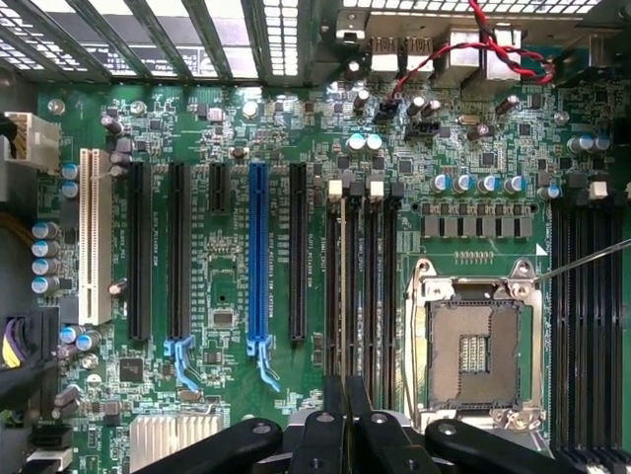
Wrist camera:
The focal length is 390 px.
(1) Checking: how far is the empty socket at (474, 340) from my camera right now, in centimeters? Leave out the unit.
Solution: 21.2
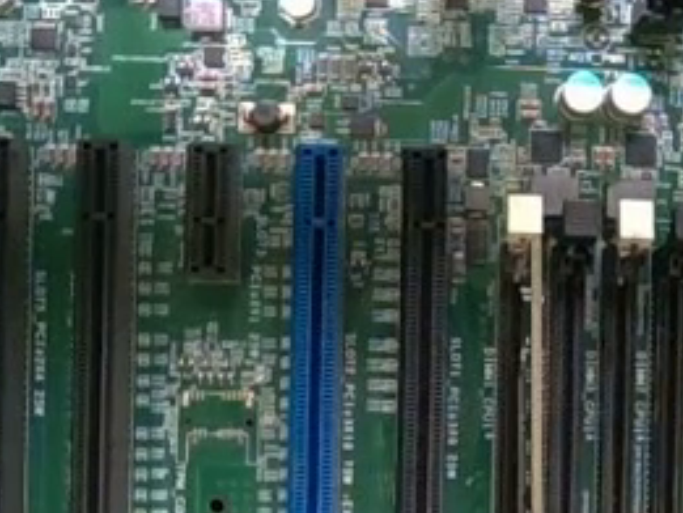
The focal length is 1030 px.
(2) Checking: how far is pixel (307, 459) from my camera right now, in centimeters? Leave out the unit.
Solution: 19.7
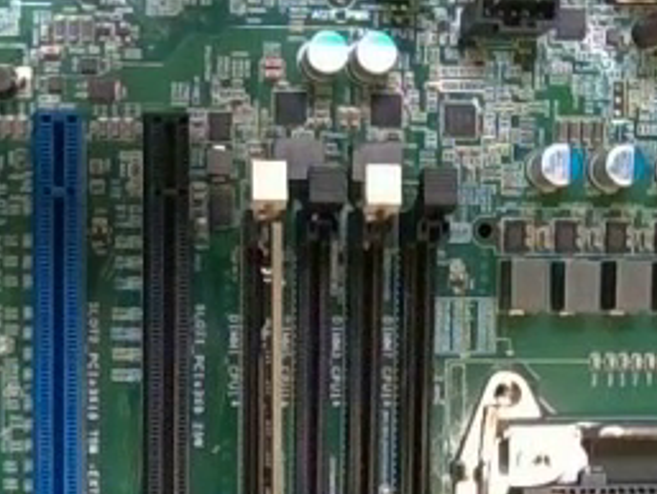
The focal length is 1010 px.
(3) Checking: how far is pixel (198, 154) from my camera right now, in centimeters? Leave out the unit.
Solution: 19.9
